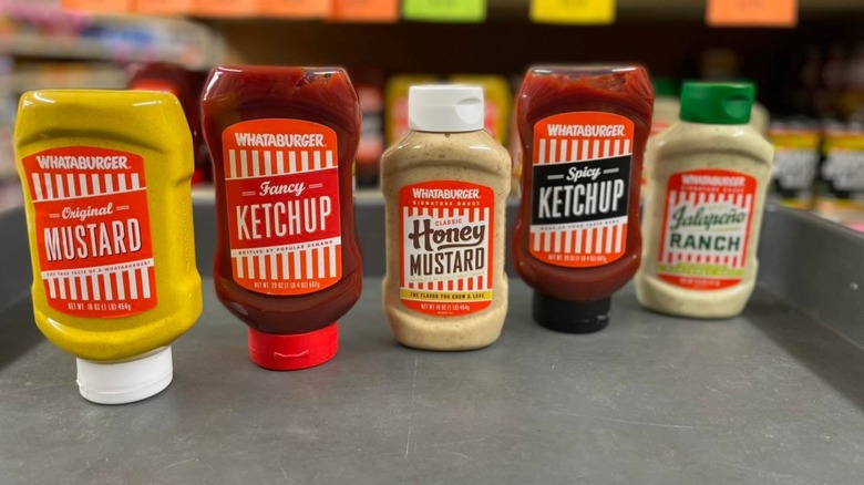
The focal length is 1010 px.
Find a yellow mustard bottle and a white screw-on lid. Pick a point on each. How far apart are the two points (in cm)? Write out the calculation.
Yellow mustard bottle: at (110, 231), depth: about 54.9 cm
White screw-on lid: at (125, 378), depth: about 57.5 cm
Difference in the image plane: about 8.3 cm
Depth difference = 57.5 - 54.9 = 2.6 cm
Distance = sqrt(difference in the image plane^2 + depth difference^2) = sqrt(8.3^2 + 2.6^2) = 8.7 cm
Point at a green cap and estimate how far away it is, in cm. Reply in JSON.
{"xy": [717, 103], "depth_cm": 68.8}
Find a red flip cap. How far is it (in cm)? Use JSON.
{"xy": [294, 349], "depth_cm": 62.3}
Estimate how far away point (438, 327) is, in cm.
65.1
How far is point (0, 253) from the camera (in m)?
0.699
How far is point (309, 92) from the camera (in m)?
0.581
